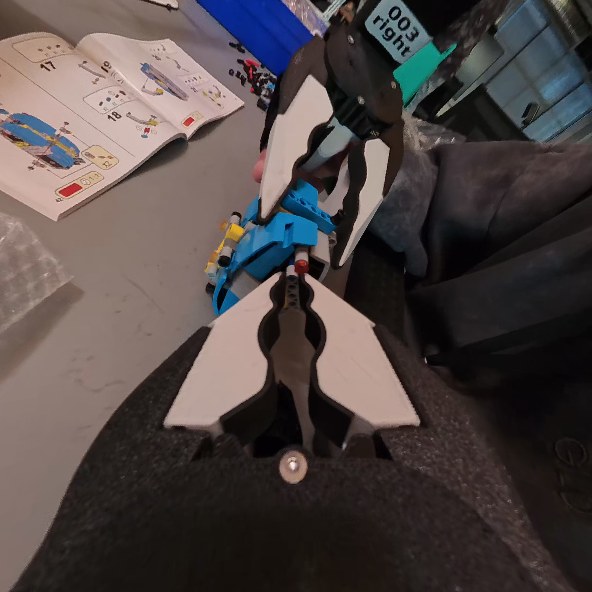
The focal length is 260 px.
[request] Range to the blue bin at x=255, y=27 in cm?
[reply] About 52.3 cm from the camera.
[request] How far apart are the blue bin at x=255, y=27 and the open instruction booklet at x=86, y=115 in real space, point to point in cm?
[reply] Best guess: 48.9 cm.
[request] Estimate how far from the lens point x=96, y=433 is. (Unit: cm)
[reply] That's 14.6 cm.
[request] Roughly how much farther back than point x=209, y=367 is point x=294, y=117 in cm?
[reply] 7.9 cm.
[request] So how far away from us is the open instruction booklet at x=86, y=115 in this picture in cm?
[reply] 22.9 cm from the camera.
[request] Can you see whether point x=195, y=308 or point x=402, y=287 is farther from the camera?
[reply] I think point x=402, y=287.
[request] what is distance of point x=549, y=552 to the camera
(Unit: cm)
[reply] That's 19.4 cm.
